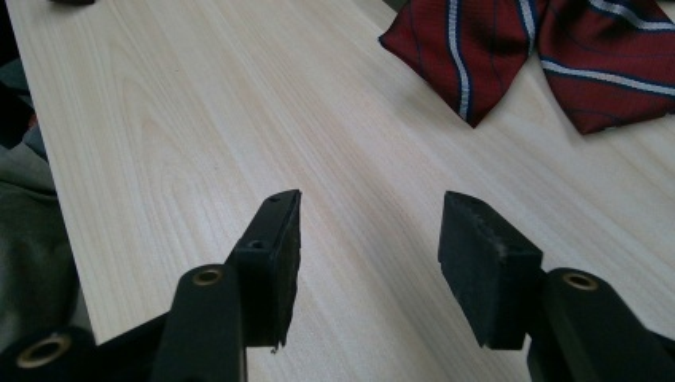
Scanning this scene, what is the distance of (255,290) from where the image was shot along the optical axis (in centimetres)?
7.2

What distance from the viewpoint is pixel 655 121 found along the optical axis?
0.484 feet

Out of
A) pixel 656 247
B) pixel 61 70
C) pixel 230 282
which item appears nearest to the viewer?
pixel 230 282

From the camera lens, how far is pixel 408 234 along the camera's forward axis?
154 mm

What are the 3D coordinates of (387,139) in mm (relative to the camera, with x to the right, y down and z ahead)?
(26, -26, 172)

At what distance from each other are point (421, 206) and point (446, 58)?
0.068 meters

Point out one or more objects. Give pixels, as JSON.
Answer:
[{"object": "striped red bow tie", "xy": [550, 51]}]

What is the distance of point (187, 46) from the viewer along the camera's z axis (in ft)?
0.739

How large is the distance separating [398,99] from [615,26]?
0.103m

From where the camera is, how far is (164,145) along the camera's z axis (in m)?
0.202

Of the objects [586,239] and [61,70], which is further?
[61,70]

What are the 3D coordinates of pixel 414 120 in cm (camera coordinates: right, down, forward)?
(3.9, -3.6, 17.2)

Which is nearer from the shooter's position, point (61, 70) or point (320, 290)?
point (320, 290)

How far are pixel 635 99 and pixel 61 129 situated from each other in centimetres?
31.9

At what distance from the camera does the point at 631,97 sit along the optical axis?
0.472ft

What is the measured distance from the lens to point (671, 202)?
0.447 ft

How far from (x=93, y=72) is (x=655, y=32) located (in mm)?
325

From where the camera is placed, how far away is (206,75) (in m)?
0.213
